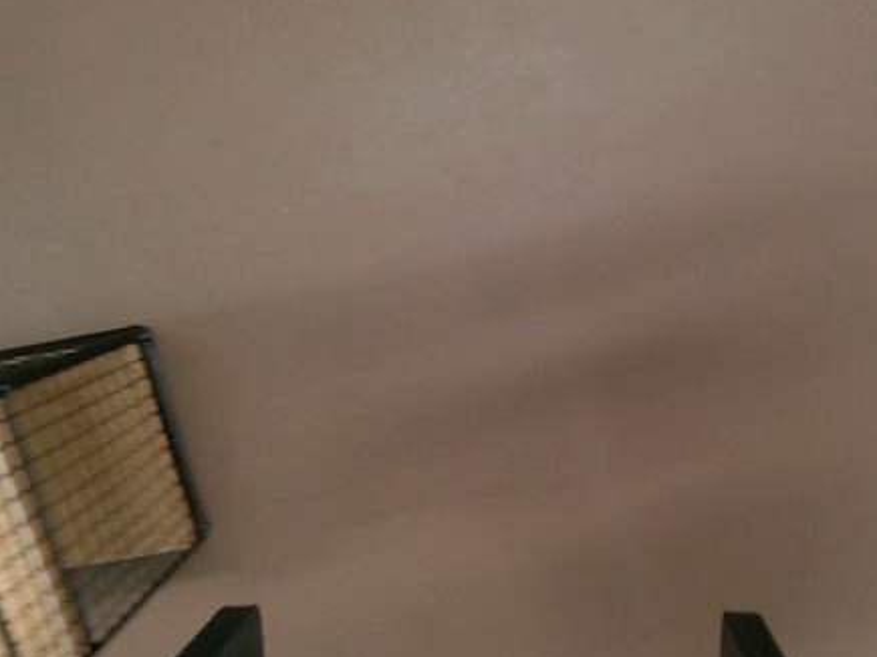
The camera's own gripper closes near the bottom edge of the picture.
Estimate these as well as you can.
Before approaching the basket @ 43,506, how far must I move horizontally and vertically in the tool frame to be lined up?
26.6 cm left and 5.8 cm down
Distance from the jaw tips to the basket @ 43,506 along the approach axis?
25.9 cm
